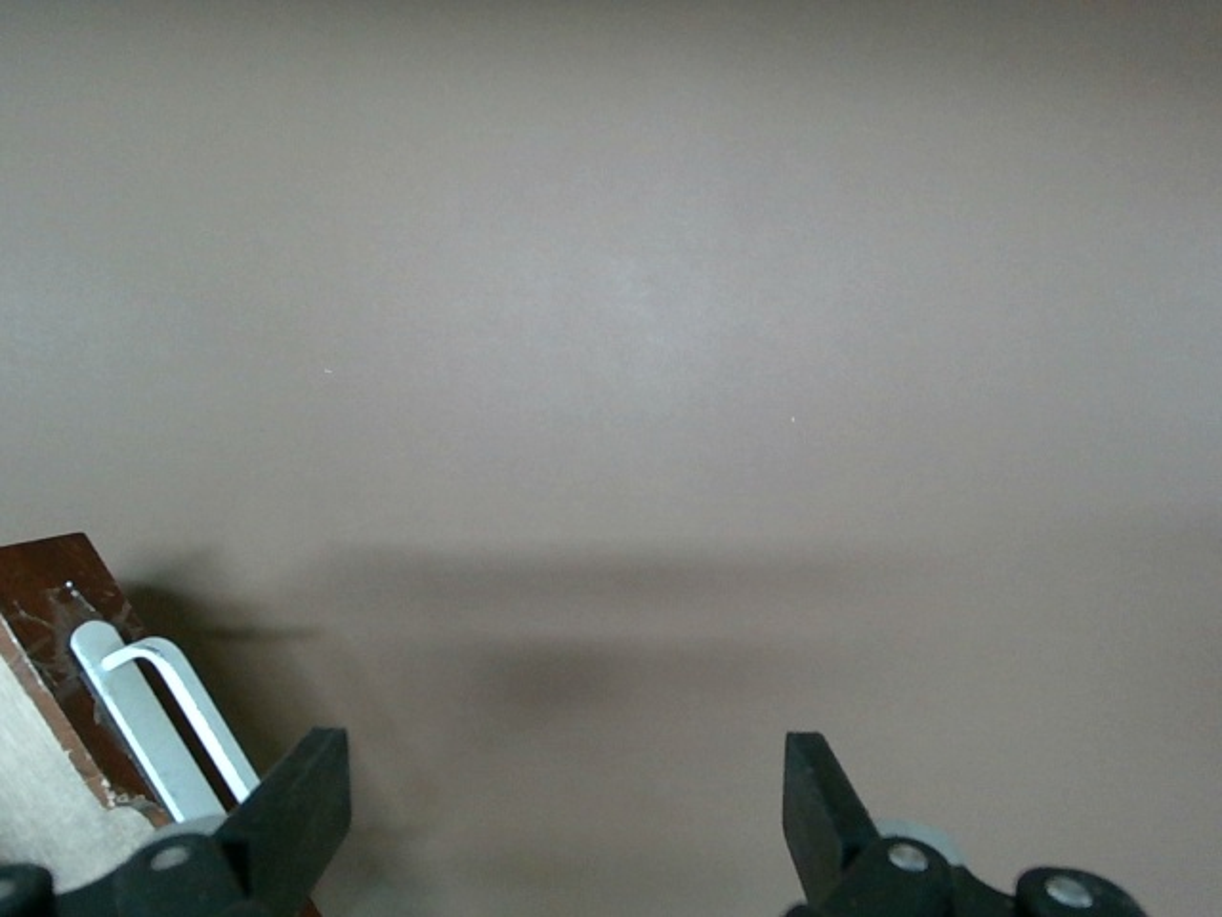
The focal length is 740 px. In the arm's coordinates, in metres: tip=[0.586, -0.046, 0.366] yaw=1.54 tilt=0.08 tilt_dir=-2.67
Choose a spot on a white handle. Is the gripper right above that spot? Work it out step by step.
White handle: at (163, 726)
Where the gripper would land: (615, 492)
Offset right in the image ≈ -0.238 m
Offset up in the image ≈ -0.103 m
Image right, in the arm's axes = (cos(yaw), sin(yaw)) = (cos(1.54), sin(1.54)) = (0.031, 1.000)
Image up, in the arm's axes = (-sin(yaw), cos(yaw)) = (-1.000, 0.031)
Move = offset right * image right + offset up * image up = -0.238 * (0.031, 1.000) + (-0.103) * (-1.000, 0.031) = (0.096, -0.241) m
New position = tip + move = (0.586, -0.046) + (0.096, -0.241) = (0.682, -0.287) m
Distance to move = sqrt(0.096^2 + (-0.241)^2) = 0.259 m
Lined up (within 0.02 m)? 0.259 >= 0.02, so no
